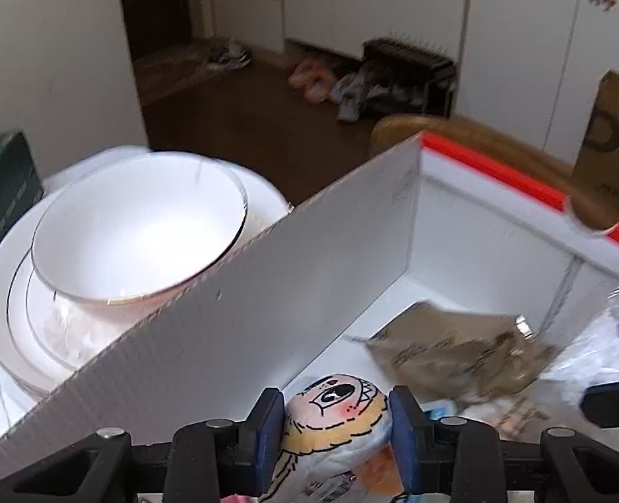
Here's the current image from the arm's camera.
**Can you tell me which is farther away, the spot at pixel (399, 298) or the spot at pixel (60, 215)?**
The spot at pixel (399, 298) is the farther one.

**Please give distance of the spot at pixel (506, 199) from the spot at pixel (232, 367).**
Best guess: 159 millimetres.

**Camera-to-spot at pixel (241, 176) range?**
Somewhere near 335 millimetres.

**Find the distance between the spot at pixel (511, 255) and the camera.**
Approximately 257 millimetres.

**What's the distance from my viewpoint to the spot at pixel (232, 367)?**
218 millimetres from the camera.

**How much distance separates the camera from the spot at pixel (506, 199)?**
The camera is 240 millimetres from the spot at pixel (506, 199).

